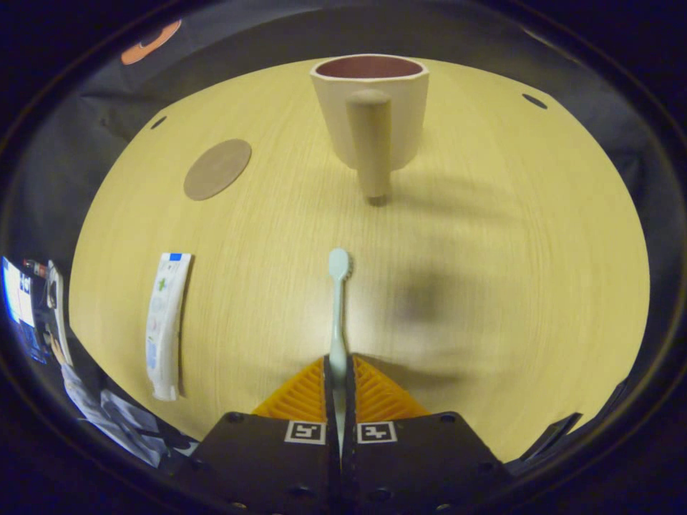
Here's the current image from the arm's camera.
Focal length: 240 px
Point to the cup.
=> (371, 107)
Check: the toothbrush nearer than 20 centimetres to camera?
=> Yep.
